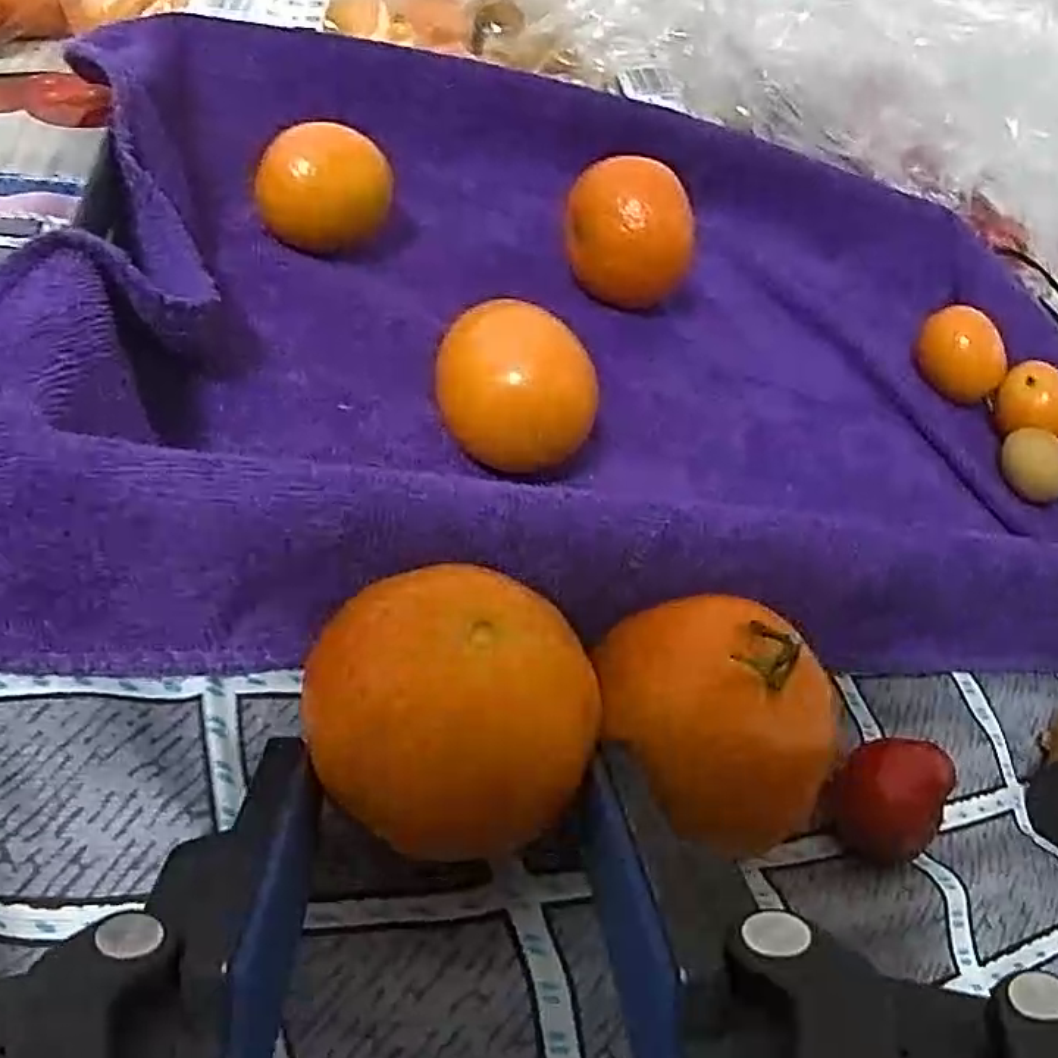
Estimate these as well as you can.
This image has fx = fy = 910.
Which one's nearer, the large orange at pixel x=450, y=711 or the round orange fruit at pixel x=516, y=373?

the large orange

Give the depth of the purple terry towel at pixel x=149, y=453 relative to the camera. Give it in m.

0.119 metres

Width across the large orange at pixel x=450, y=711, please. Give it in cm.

3.8 centimetres

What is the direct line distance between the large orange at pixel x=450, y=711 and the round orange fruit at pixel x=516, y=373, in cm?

8.3 centimetres

